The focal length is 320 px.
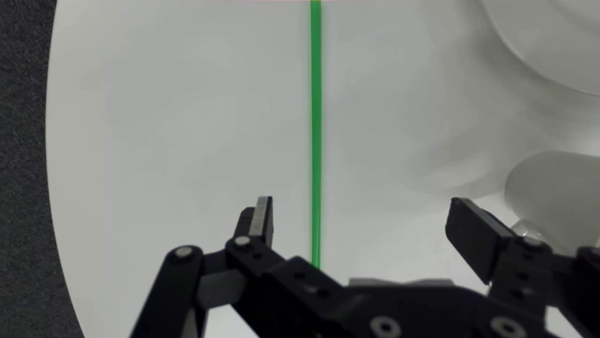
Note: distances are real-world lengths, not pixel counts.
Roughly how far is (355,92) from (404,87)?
3.9 centimetres

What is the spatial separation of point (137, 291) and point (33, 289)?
1.334 m

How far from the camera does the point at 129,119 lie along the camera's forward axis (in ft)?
0.910

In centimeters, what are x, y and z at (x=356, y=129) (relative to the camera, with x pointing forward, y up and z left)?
(26.5, 3.2, -5.1)

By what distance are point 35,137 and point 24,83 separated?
0.578 ft

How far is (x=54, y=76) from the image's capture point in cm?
27.1

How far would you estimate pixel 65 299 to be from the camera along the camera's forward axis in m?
1.277

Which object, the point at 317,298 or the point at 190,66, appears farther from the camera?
the point at 190,66

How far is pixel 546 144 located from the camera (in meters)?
0.256

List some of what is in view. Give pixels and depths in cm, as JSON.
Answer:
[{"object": "straw", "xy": [316, 131], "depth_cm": 26.8}, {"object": "cup", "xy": [552, 192], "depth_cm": 21.2}]

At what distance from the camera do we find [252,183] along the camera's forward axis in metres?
0.286

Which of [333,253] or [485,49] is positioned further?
[333,253]

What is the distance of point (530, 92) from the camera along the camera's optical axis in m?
0.246

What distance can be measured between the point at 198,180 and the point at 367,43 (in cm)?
18.3

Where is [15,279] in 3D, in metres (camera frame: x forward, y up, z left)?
(1.264, -0.436, 1.101)

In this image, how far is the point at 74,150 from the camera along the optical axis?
11.42 inches

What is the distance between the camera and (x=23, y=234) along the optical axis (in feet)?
3.940

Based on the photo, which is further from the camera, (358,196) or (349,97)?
(358,196)
